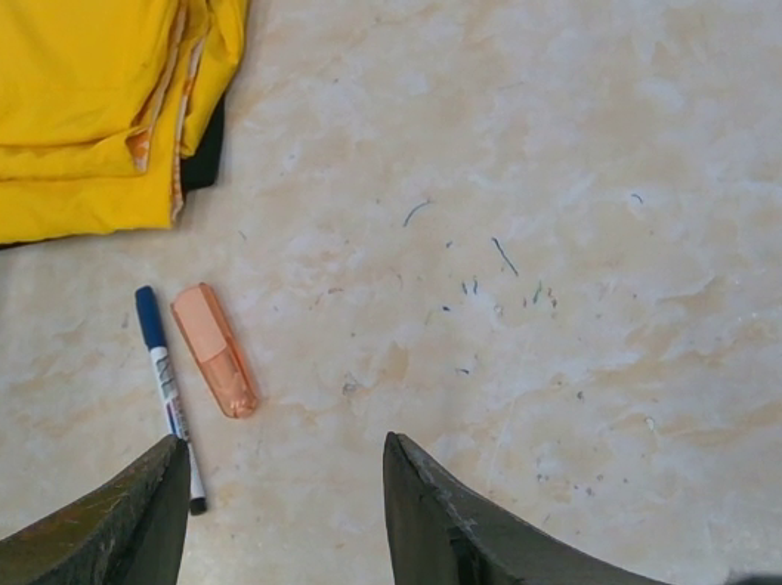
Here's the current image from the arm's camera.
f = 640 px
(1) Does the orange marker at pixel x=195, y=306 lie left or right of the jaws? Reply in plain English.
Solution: Pretty sure it's left.
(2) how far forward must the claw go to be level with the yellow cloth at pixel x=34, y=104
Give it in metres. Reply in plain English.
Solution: Something like 0.329 metres.
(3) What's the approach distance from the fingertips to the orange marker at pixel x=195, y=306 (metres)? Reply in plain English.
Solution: Around 0.178 metres to go.
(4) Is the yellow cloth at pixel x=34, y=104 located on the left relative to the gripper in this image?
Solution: yes
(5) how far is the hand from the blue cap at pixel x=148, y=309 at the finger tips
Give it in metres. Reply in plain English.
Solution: approx 0.254 metres
